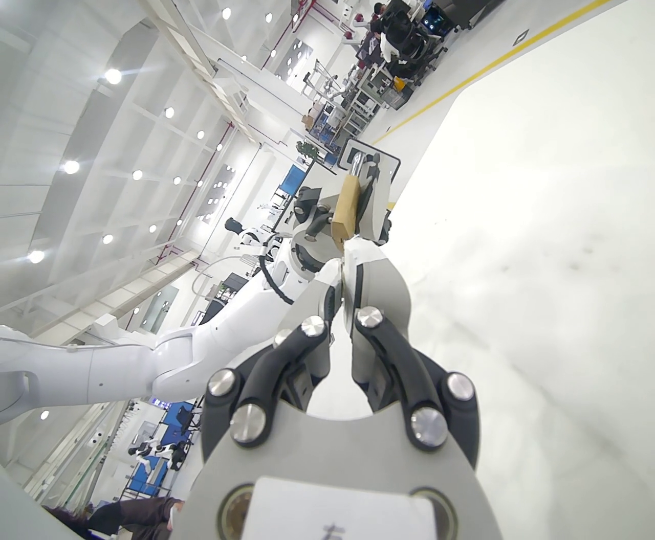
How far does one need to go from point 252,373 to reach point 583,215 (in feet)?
0.951

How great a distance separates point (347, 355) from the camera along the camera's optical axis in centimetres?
44.2

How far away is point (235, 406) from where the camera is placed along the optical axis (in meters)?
0.075

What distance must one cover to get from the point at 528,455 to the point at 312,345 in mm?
196

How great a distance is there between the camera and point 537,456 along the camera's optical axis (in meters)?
0.153

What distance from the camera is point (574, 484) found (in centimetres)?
12.6

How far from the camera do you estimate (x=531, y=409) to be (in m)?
0.171

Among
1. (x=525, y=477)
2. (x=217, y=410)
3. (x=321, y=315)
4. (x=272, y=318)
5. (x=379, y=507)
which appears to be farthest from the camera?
(x=272, y=318)

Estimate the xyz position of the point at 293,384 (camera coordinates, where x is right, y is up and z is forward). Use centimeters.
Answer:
(-1.3, -4.6, 8.5)

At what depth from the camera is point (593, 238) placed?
19.0cm

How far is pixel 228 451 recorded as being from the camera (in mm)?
63

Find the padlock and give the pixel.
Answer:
(344, 212)

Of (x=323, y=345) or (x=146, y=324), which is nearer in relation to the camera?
(x=323, y=345)

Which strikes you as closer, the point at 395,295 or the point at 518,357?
the point at 395,295

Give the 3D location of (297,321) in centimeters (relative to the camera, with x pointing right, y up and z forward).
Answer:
(-1.4, -2.8, 10.2)

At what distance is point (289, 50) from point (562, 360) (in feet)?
26.388

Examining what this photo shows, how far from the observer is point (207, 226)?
21.823 feet

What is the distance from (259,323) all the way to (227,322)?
0.187 ft
